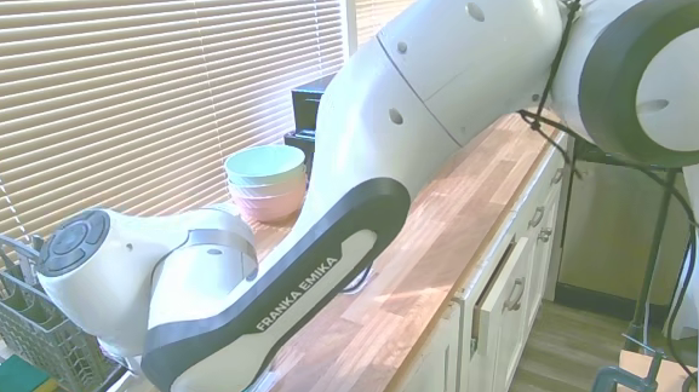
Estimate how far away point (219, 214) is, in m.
0.448
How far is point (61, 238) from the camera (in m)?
0.398
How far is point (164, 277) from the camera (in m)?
0.400
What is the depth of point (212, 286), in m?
0.387
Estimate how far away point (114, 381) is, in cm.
48.4
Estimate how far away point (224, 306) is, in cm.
35.4
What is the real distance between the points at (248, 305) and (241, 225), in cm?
13.4
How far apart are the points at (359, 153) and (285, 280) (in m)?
0.102
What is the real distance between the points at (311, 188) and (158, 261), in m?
0.172
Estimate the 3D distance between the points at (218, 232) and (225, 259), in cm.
3.0
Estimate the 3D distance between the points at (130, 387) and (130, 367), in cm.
3.3
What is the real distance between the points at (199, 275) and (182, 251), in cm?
3.4
